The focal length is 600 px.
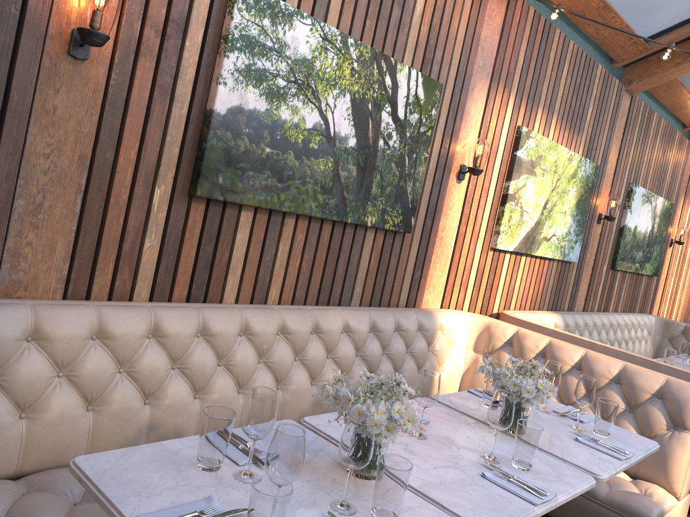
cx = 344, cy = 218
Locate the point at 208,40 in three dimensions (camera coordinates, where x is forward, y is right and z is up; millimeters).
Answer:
(2674, -612, 800)

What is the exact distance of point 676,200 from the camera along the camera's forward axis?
8091 millimetres

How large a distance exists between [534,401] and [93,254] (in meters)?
1.90

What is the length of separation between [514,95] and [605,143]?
196 cm

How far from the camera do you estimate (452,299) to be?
450 centimetres

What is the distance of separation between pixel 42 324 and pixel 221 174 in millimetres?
992

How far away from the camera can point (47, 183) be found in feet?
7.56

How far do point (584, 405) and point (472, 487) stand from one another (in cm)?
106

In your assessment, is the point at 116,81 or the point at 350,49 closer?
the point at 116,81

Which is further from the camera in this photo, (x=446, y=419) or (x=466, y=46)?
(x=466, y=46)

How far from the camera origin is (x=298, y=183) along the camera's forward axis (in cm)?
312

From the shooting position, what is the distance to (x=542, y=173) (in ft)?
16.6

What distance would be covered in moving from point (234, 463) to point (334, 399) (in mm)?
336

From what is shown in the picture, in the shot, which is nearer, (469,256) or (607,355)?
(607,355)

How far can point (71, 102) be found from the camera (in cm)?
232

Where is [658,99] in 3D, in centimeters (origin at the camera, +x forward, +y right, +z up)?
(690, 363, 138)

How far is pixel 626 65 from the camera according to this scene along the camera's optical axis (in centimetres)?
616

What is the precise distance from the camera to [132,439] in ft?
7.79

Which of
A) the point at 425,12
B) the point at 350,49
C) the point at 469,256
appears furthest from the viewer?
the point at 469,256

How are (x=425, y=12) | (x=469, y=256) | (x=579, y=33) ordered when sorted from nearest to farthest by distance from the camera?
(x=425, y=12) → (x=469, y=256) → (x=579, y=33)

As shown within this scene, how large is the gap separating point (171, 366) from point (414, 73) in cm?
219

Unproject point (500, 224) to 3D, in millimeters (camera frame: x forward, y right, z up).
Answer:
(4733, 1233, -49)

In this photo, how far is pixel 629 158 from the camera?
6585mm
